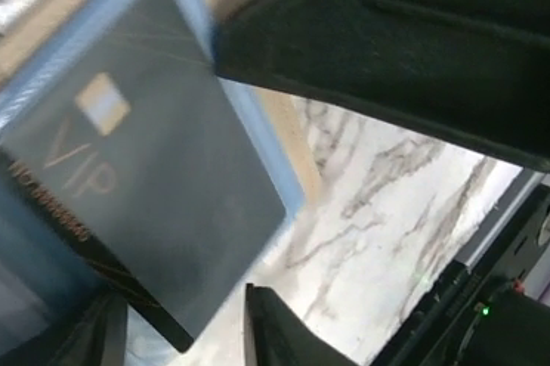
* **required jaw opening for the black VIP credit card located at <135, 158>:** 5.4 centimetres
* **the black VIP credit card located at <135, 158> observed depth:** 13.1 centimetres
